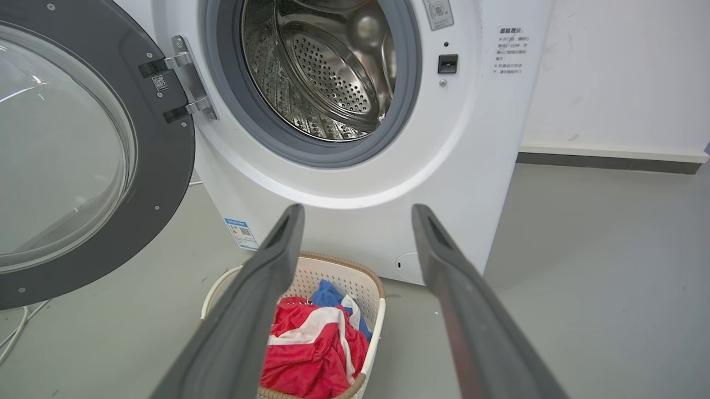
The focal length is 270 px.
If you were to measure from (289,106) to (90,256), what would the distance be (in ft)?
1.745

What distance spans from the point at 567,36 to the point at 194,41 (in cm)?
89.6

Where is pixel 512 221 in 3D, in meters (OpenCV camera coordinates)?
(0.452, 0.071, 0.763)

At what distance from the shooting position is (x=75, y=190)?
379 millimetres

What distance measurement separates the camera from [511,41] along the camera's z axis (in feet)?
0.930

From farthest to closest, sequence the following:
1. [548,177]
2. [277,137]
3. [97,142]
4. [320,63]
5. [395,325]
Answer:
[548,177] > [320,63] > [395,325] > [277,137] > [97,142]

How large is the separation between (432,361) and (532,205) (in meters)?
0.559

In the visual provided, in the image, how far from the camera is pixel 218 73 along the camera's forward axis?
450 millimetres

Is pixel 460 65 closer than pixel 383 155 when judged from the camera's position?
Yes

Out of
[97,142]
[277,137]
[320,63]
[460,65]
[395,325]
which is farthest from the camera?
[320,63]

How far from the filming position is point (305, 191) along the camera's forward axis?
54.9 cm

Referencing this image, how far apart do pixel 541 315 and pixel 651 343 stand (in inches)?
7.48

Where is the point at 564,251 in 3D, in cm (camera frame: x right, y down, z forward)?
(52.7, 13.7, 66.2)

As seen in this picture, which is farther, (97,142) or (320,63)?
(320,63)

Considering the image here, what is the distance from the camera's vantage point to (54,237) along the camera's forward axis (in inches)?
14.80

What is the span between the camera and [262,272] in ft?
0.262

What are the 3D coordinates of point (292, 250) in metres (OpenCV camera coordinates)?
(-0.020, 0.018, 0.092)

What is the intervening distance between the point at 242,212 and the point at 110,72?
352 millimetres

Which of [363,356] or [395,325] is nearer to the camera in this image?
[363,356]

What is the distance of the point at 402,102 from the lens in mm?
380

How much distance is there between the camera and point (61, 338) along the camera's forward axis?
0.637 meters

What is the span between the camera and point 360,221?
533mm

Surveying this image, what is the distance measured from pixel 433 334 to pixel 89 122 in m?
0.678
